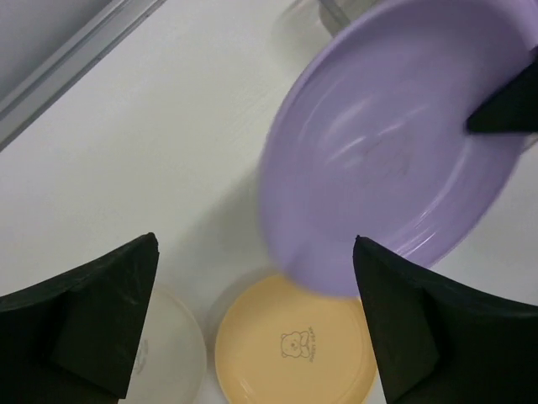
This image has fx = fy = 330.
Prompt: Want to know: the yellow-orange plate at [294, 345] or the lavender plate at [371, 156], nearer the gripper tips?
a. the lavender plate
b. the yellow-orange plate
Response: a. the lavender plate

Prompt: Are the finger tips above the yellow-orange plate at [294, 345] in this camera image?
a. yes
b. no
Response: a. yes

